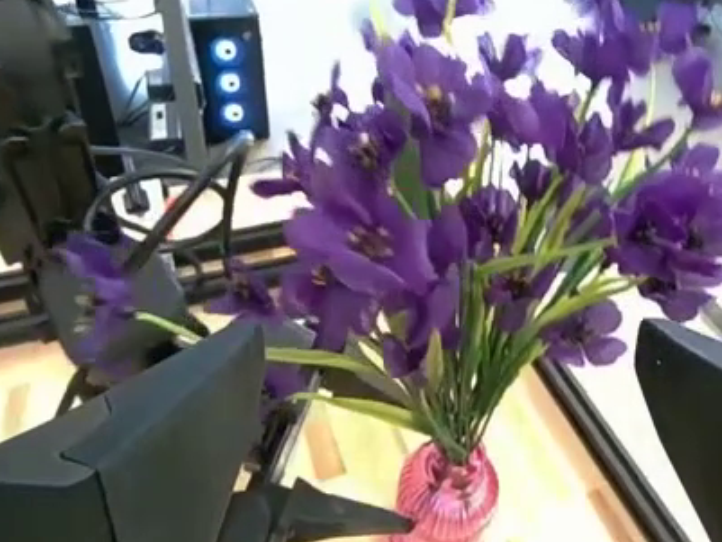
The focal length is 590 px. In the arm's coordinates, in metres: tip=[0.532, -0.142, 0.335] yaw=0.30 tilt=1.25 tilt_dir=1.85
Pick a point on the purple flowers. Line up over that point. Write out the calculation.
Purple flowers: pixel (503, 240)
Spot straight below the gripper: below the image
Offset right in the image ≈ 0.026 m
Offset up in the image ≈ 0.093 m
Image right, in the arm's axes = (cos(yaw), sin(yaw)) = (cos(0.30), sin(0.30)) = (0.955, 0.296)
Image up, in the arm's axes = (-sin(yaw), cos(yaw)) = (-0.296, 0.955)
Move = offset right · image right + offset up · image up = 0.026 · (0.955, 0.296) + 0.093 · (-0.296, 0.955) = (-0.003, 0.097) m
Goal = tip + move = (0.532, -0.142) + (-0.003, 0.097) = (0.529, -0.045) m
Distance to move = √((-0.003)² + 0.097²) = 0.097 m
Already lined up (within 0.02 m)? 0.097 ≥ 0.02, so no
